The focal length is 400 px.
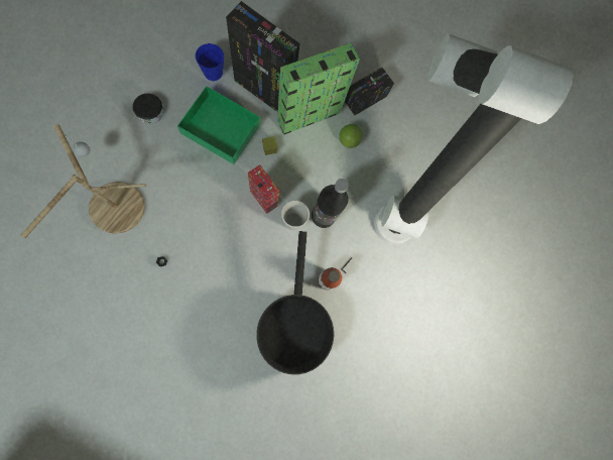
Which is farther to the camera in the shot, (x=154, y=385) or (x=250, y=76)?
(x=250, y=76)

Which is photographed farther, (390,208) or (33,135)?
(33,135)

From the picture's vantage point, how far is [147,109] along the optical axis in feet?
3.900

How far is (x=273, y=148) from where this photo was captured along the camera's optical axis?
47.19 inches

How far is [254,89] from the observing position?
4.045 feet

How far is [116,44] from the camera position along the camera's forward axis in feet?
4.130

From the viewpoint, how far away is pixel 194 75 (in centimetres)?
126.4

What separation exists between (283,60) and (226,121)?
32.1 cm

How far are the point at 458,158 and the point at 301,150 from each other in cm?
55.3

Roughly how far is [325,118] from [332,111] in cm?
3.8

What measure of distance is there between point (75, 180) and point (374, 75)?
0.883 metres

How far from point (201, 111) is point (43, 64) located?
490mm

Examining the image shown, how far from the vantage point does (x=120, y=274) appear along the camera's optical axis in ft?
3.670

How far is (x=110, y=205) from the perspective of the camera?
3.745 feet

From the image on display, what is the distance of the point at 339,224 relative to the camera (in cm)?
121.1

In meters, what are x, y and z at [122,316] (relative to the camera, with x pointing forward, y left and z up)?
(1.097, 0.503, -0.236)

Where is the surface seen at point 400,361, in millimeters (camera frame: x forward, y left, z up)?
(1145, -273, -380)

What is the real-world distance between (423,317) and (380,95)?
0.700 metres

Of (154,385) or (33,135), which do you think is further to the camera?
(33,135)

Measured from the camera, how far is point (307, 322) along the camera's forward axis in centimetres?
113.8

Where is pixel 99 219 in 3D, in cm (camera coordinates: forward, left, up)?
(113.0, 58.2, 3.0)
